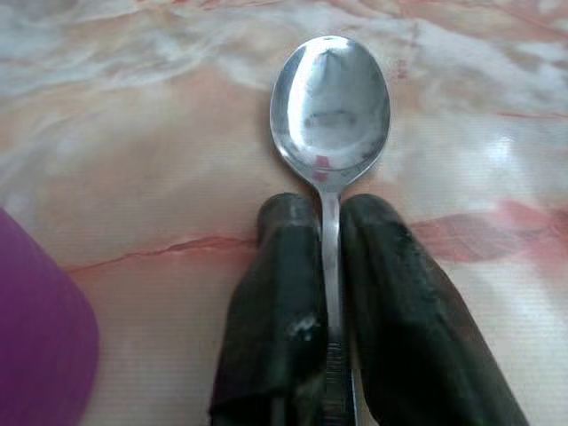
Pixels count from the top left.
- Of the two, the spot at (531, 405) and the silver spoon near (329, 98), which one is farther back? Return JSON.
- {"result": "silver spoon near (329, 98)"}
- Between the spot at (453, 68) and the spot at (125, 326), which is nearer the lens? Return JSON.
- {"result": "spot at (125, 326)"}
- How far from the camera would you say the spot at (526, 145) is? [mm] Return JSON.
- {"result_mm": 115}
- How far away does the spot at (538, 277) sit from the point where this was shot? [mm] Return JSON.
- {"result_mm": 90}
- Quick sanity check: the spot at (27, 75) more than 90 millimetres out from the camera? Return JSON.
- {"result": true}
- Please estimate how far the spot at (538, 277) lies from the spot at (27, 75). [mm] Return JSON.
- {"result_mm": 210}
